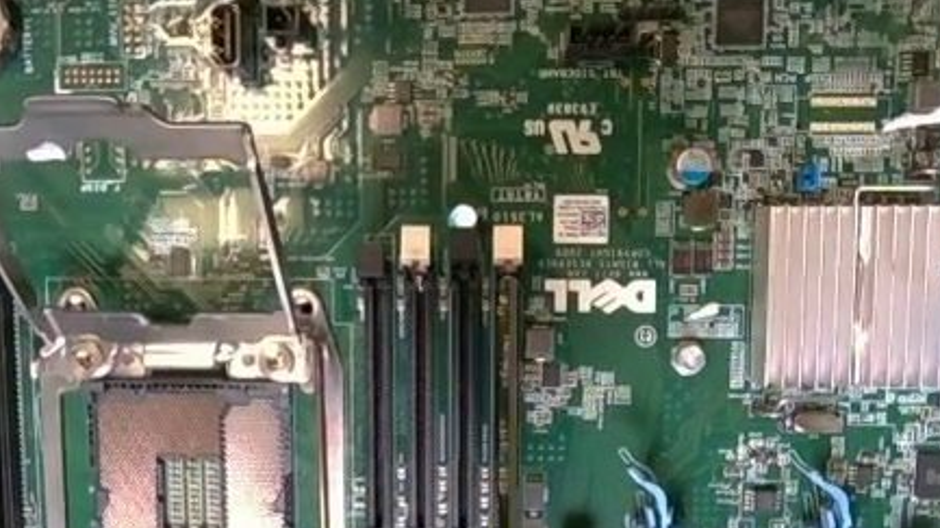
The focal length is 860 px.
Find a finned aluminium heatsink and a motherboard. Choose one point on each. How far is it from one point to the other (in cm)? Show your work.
Finned aluminium heatsink: pixel (854, 311), depth ≈ 19.3 cm
Motherboard: pixel (363, 290), depth ≈ 20.4 cm
Offset across the image ≈ 11.3 cm
Depth offset = 20.4 − 19.3 = 1.1 cm
Straight-line distance = √(offset across the image² + depth offset²) = √(11.3² + 1.1²) = 11.4 cm
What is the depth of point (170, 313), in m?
0.211
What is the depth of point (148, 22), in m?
0.203
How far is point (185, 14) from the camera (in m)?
0.203
